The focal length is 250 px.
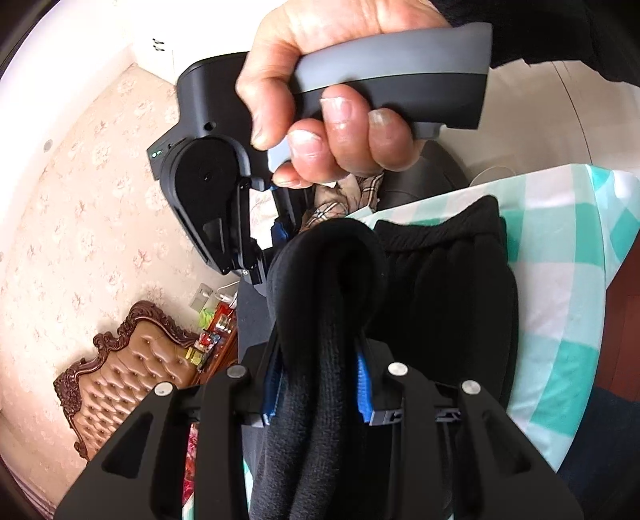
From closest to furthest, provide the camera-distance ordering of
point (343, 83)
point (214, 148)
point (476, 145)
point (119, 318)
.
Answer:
point (343, 83) < point (214, 148) < point (476, 145) < point (119, 318)

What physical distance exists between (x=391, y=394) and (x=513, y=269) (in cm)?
15.7

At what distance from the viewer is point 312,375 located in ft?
0.277

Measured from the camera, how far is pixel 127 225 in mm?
1233

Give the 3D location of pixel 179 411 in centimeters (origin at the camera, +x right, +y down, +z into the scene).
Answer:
(-4.6, 4.9, 6.2)

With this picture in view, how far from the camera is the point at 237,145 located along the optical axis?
4.41 inches

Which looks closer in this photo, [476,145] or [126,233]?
[476,145]

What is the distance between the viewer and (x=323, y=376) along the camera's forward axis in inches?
3.33

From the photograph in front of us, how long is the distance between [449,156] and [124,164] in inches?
75.49

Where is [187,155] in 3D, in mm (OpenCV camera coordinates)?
(-65, -53, 101)

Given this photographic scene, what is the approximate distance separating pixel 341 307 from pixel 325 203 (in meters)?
0.740

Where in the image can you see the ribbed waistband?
(444, 224)

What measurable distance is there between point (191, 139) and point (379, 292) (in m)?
0.119

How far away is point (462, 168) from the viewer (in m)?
0.876

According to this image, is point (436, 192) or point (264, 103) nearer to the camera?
point (264, 103)

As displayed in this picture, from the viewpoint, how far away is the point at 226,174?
12.5cm

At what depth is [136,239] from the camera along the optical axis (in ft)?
4.143

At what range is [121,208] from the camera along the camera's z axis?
1.209 m
